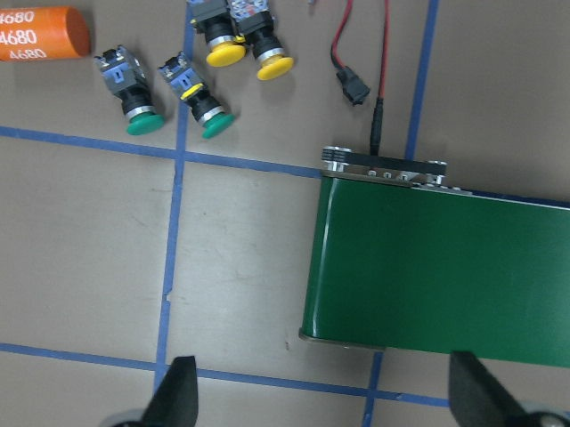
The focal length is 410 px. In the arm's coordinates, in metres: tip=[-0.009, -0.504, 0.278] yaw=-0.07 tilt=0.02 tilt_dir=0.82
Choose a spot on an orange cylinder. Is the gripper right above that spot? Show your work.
Orange cylinder: pixel (34, 33)
Spot straight below the gripper: (297, 243)
Error right in the image ≈ -0.237 m
Error up in the image ≈ 0.208 m
Image right, in the arm's axes = (cos(yaw), sin(yaw)) = (cos(-0.07), sin(-0.07)) = (0.998, -0.070)
Image up, in the arm's axes = (-sin(yaw), cos(yaw)) = (0.070, 0.998)
Move = error right · image right + error up · image up = -0.237 · (0.998, -0.070) + 0.208 · (0.070, 0.998) = (-0.222, 0.224) m
Goal = tip + move = (-0.009, -0.504) + (-0.222, 0.224) = (-0.231, -0.280) m
Length of the move = √((-0.222)² + 0.224²) = 0.315 m
Lined up (within 0.02 m)? 0.315 ≥ 0.02, so no
